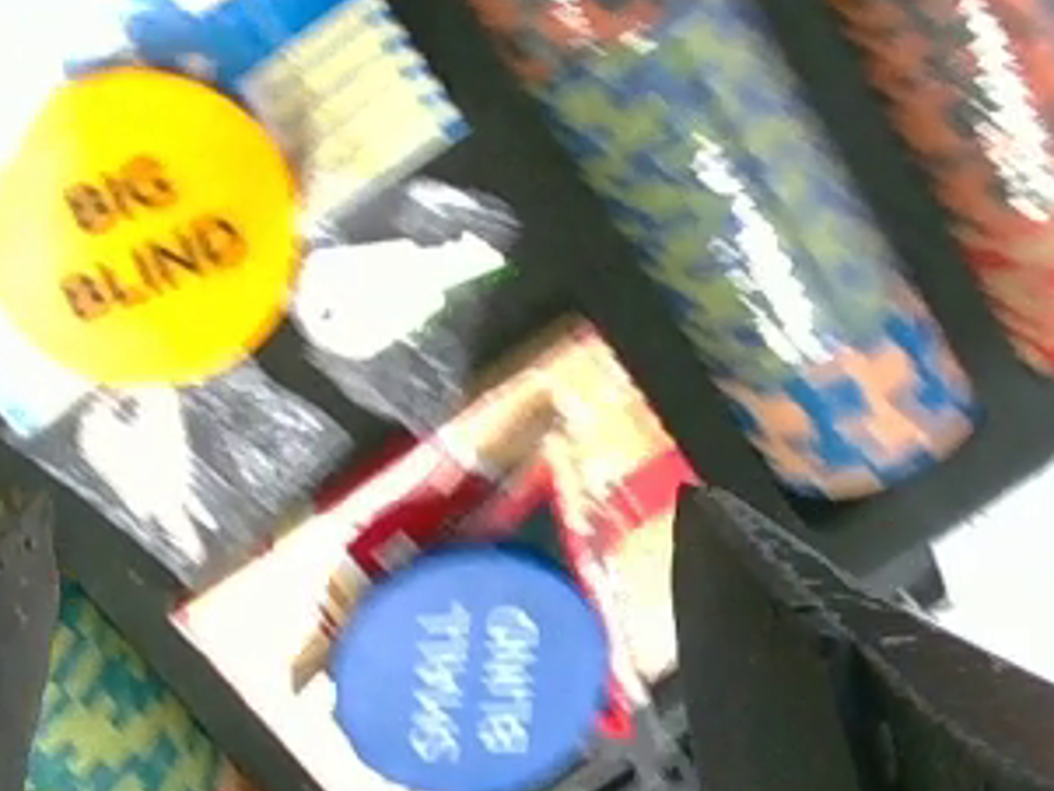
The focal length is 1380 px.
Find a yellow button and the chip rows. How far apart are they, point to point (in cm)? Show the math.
Yellow button: at (138, 225), depth ≈ 20.8 cm
Chip rows: at (744, 173), depth ≈ 22.3 cm
Difference in the image plane ≈ 9.6 cm
Depth difference = 22.3 − 20.8 = 1.5 cm
Total distance = √(difference in the image plane² + depth difference²) = √(9.6² + 1.5²) = 9.7 cm
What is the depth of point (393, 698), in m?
0.236
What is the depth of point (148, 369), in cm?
21.4
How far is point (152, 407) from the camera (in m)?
0.232
